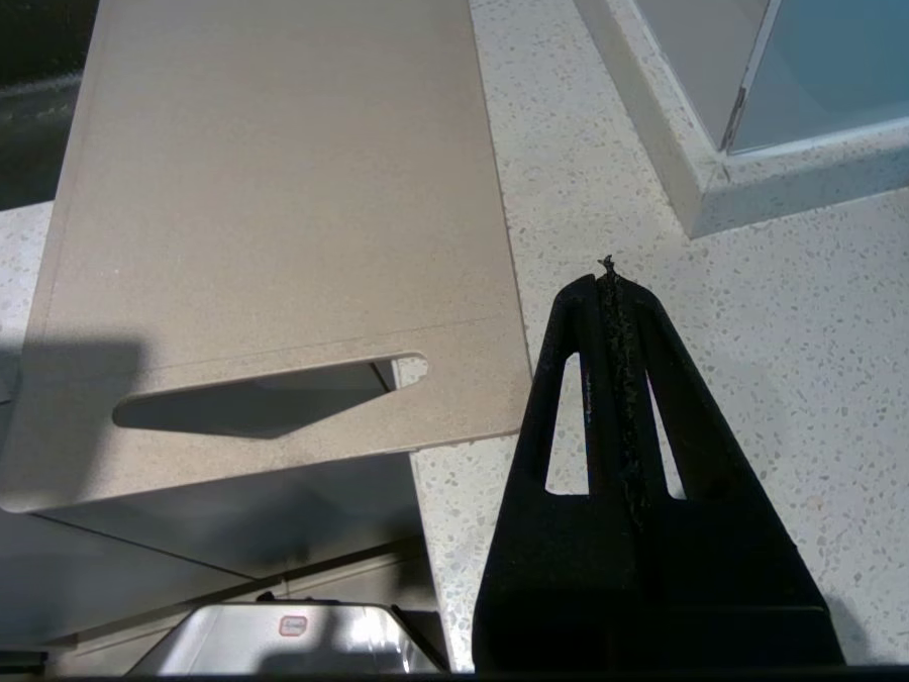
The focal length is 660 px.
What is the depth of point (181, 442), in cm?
29.5
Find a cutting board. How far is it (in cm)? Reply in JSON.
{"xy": [278, 238], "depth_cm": 35.0}
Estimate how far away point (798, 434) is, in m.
0.300
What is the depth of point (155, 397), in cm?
31.2
